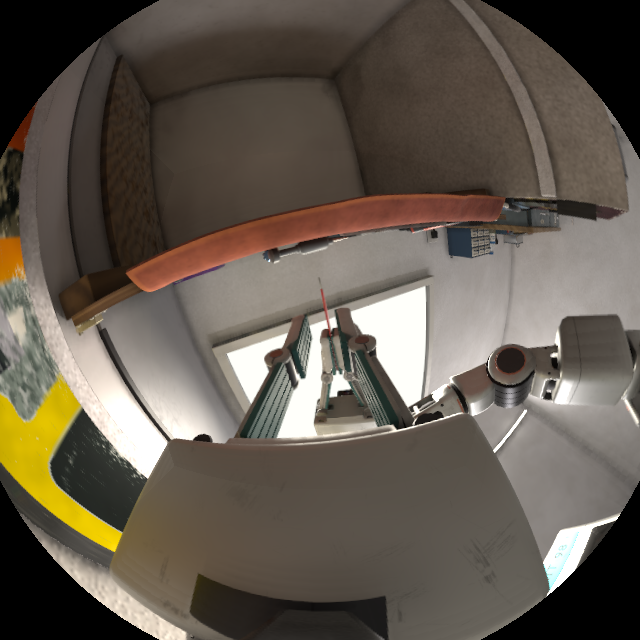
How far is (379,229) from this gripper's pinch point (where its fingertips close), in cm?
16.6

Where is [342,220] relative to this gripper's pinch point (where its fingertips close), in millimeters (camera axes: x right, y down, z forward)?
(18, -101, 8)

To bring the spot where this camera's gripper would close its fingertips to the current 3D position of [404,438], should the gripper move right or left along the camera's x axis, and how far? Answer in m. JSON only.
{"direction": "right", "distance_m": 0.018}

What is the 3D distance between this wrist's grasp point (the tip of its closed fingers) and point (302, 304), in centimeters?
67.1

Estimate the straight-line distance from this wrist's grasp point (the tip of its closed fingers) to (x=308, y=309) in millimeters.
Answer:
682

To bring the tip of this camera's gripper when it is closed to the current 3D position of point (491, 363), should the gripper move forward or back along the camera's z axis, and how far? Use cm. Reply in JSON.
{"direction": "forward", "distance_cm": 11.6}

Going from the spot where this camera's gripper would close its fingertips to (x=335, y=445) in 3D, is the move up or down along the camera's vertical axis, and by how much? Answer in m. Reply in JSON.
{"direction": "down", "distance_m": 0.020}

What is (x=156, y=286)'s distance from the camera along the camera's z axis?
0.152 m

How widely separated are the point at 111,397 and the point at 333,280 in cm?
79.5

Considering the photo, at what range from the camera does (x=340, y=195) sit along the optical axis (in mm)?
729

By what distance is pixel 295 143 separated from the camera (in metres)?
0.604

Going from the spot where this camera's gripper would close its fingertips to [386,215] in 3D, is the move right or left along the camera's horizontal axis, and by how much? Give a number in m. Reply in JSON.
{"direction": "right", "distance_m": 0.066}

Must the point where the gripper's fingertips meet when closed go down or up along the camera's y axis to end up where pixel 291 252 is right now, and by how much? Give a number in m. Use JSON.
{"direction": "up", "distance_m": 0.077}

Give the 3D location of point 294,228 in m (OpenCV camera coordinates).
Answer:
(-0.021, -0.075, 0.166)

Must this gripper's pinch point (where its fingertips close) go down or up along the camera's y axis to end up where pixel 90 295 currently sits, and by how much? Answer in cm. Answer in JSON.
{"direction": "up", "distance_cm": 4.0}

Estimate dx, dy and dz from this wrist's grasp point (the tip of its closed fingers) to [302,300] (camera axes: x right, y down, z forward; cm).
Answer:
(-7.0, -8.6, 65.9)

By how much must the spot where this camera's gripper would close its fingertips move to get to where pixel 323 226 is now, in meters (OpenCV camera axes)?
(0.001, -0.093, 0.005)

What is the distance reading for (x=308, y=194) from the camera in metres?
0.689

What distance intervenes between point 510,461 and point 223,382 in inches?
90.60

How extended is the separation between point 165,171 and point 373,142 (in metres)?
0.739
